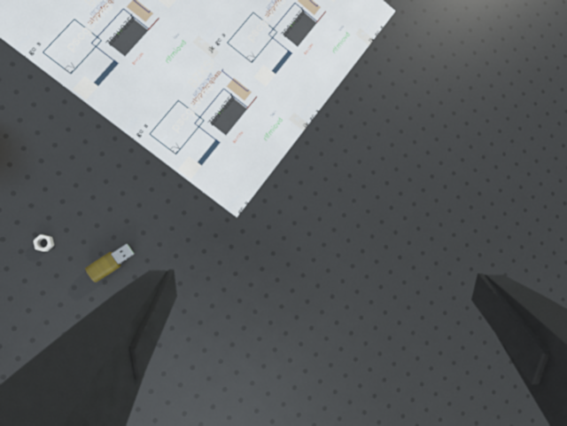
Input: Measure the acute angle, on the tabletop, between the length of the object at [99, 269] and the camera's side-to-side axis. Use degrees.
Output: 35 deg.
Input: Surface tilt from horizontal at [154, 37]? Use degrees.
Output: 0 deg.
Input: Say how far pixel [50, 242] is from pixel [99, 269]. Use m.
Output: 0.037 meters.
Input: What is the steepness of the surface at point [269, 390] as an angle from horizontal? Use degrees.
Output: 0 deg.
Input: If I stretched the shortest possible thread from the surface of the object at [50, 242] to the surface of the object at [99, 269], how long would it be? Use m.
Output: 0.026 meters.
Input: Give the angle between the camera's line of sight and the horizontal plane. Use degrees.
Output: 79 deg.
